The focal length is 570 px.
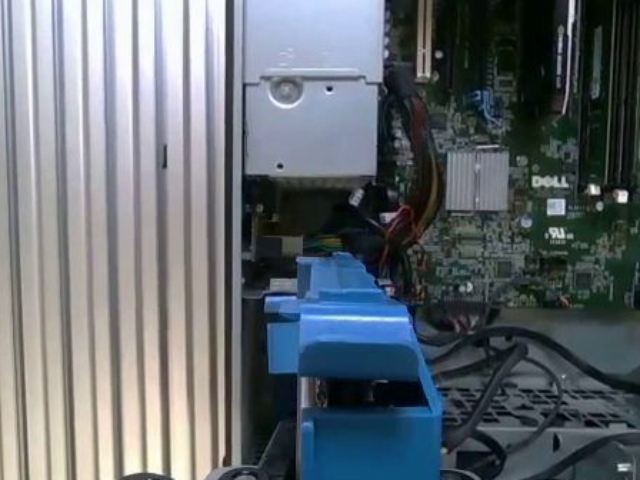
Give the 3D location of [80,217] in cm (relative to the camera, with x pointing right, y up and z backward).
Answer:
(-18.0, 1.7, -41.7)

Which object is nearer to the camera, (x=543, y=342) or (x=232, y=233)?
(x=232, y=233)

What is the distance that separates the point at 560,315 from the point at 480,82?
0.607ft

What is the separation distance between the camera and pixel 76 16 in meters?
0.416

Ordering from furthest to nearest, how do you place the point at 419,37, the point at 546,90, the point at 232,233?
the point at 419,37 → the point at 546,90 → the point at 232,233

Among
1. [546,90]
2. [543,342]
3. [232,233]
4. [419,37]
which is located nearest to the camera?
[232,233]

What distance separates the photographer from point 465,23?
415mm

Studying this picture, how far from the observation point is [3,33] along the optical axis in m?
0.414

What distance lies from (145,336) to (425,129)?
0.825 ft

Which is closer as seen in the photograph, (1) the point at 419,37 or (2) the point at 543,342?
(1) the point at 419,37

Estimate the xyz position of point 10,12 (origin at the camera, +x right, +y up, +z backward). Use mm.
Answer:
(-229, 169, -413)

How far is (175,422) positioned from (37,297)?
141 millimetres

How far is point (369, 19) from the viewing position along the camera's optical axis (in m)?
0.270

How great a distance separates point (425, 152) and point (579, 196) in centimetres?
14.8

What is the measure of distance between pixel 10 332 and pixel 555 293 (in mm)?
404

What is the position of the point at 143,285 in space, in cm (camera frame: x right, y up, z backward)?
(-13.4, -3.4, -42.2)

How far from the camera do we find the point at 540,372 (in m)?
0.437

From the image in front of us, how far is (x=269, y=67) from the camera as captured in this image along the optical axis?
267 mm

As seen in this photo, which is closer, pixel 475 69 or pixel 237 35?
pixel 237 35

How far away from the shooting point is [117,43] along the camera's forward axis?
1.377 ft

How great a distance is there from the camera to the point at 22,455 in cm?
41.5

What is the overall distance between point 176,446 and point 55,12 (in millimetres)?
339

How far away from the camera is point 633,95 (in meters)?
0.416
